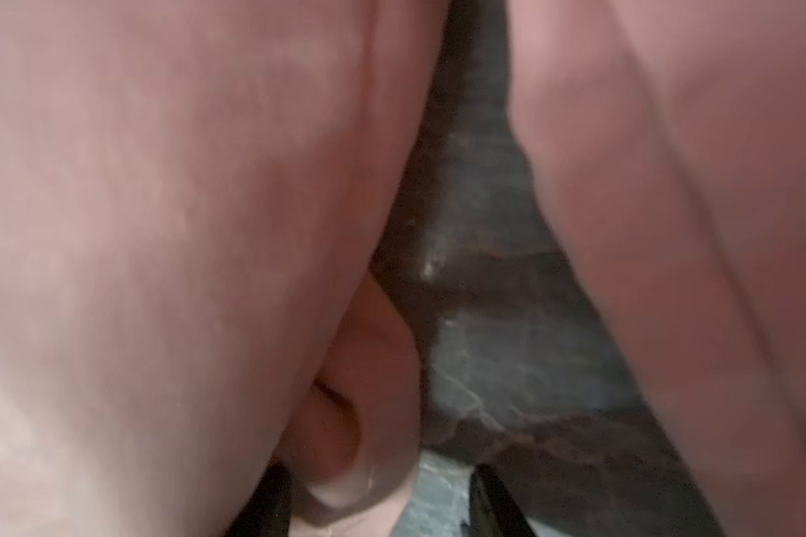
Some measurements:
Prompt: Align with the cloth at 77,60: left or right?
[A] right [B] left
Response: [B] left

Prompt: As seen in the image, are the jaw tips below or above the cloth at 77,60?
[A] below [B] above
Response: [A] below

